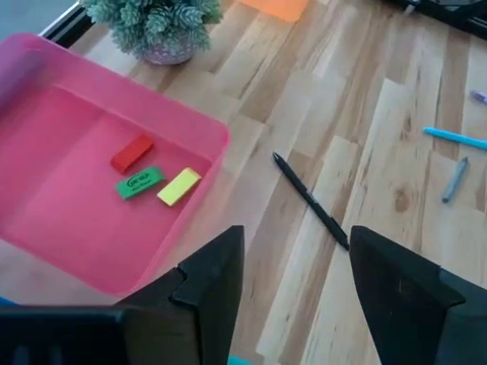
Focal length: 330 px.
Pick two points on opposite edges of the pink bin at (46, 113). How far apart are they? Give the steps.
True size ~ 19.7 cm
Edges: (24, 250), (108, 71)
Size in the image = sqrt((108 - 24)**2 + (250 - 71)**2) = 198 px
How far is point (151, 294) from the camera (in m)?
0.062
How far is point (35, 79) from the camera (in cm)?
38.0
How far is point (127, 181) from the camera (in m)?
0.351
